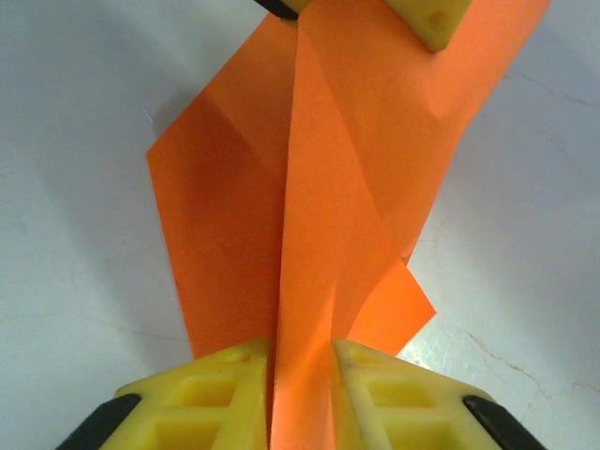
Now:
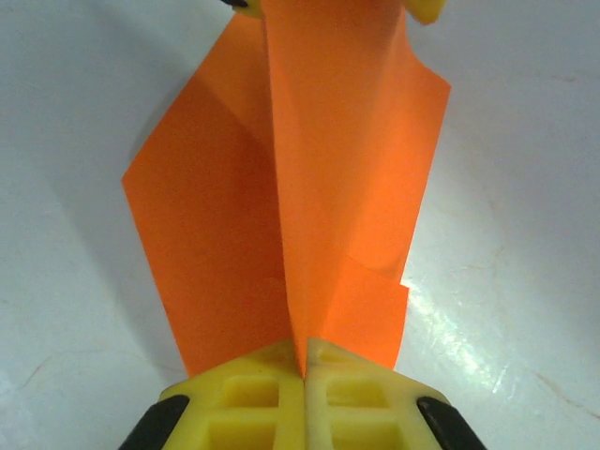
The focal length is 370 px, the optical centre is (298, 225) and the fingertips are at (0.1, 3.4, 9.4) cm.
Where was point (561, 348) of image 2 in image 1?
[488, 311]
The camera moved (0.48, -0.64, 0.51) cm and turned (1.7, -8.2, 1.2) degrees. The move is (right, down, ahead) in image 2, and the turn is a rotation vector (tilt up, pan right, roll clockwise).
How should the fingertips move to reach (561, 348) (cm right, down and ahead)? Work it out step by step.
Match in image 1: (488, 311)
Lens distortion: small
Without the rotation = (488, 311) rotated by (-1.7, 8.2, -1.2) degrees = (565, 326)
Disparity in y = 326 − 348 = -22 px
Pixels from centre = 326 − 225 = 101 px
Depth = (focal length × move down − pixels from centre × move ahead) ÷ disparity = (370 × (-0.64) − 101 × 0.51) ÷ (-22) = (-236.8 − 51.51) ÷ (-22) = -288.31 ÷ (-22) = 13.1 cm
Right of the camera = (x − centre x) × depth ÷ focal length = (561 − 298) × 13.1 ÷ 370 = 9.3 cm
Down from the camera = (y − centre y) × depth ÷ focal length = (348 − 225) × 13.1 ÷ 370 = 4.4 cm
Offset = (right, down, depth) − fingertips = (9.3, 4.4, 13.1) − (0.1, 3.4, 9.4) = (9.2, 1.0, 3.7) cm
If I closed now, would that point be between the fingertips? no
